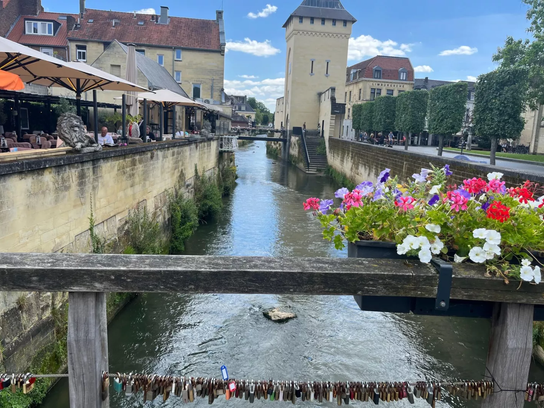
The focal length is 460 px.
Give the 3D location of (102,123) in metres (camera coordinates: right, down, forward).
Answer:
(-7.69, -3.64, 20.88)

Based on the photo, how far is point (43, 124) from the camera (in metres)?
16.7

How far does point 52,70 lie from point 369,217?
28.5 feet

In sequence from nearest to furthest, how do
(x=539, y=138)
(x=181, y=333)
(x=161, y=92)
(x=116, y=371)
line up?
(x=116, y=371) < (x=181, y=333) < (x=161, y=92) < (x=539, y=138)

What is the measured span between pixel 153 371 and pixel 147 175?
5766 millimetres

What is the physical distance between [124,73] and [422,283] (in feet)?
84.5

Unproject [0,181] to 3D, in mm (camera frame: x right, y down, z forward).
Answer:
(-3205, -263, 5456)

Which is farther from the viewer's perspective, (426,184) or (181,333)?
(181,333)

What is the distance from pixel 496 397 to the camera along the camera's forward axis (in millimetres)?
1888

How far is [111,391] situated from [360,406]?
332cm

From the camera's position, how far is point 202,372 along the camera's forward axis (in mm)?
6689

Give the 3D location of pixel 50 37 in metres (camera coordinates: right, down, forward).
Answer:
(-16.39, -12.32, 34.15)

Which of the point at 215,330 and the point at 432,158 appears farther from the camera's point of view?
the point at 432,158

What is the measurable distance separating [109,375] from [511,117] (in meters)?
15.7

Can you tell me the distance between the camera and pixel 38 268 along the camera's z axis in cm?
177

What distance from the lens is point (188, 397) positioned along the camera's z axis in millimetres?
1935

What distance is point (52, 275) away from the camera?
1757 mm

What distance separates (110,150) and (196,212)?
639 cm

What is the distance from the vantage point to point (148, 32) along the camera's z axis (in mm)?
37603

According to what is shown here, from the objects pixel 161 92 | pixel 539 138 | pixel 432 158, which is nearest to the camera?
pixel 432 158

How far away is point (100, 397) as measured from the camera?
1844 millimetres

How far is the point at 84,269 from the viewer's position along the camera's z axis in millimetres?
1743
